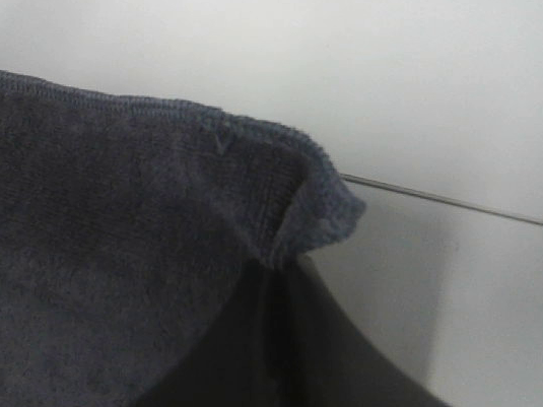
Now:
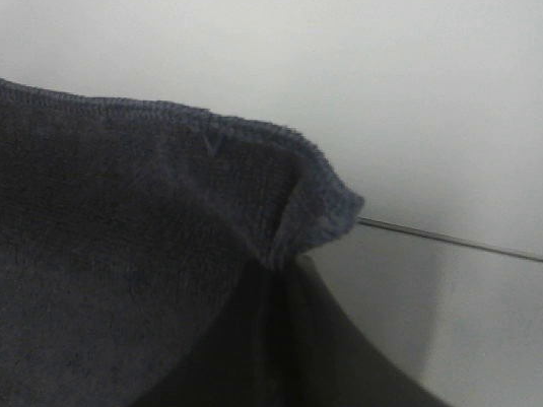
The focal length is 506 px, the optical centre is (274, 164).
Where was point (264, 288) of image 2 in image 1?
on the gripper
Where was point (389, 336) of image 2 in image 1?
[385, 316]
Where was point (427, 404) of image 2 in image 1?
on the gripper
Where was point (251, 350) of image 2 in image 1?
on the gripper
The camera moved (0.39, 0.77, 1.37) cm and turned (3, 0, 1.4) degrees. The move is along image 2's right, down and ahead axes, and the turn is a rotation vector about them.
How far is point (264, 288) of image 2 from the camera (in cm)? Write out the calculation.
Match in image 1: it moves with the camera, so can't triangulate
Depth by eye ≈ 10.1 cm
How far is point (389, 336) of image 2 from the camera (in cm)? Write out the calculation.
Match in image 1: (385, 316)
Lens distortion: small
Corrected for the turn = (385, 316) rotated by (-3, 0, -1.4) degrees = (391, 343)
Shift in y = 343 - 336 = 7 px, too small to triangulate
Depth by eye ≈ 20.7 cm
